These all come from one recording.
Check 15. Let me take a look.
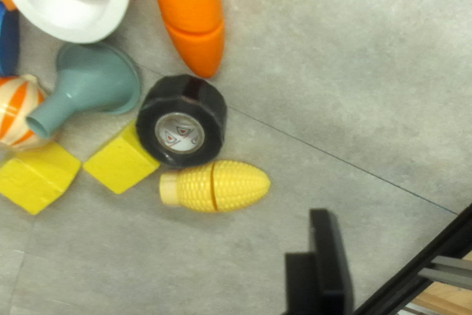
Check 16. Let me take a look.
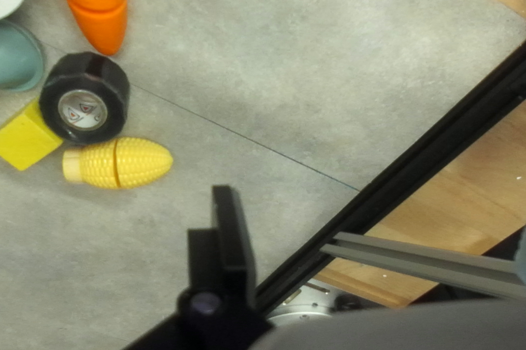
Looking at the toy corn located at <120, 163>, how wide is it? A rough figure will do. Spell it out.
Four centimetres

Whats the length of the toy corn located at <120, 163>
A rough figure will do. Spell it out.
Eight centimetres

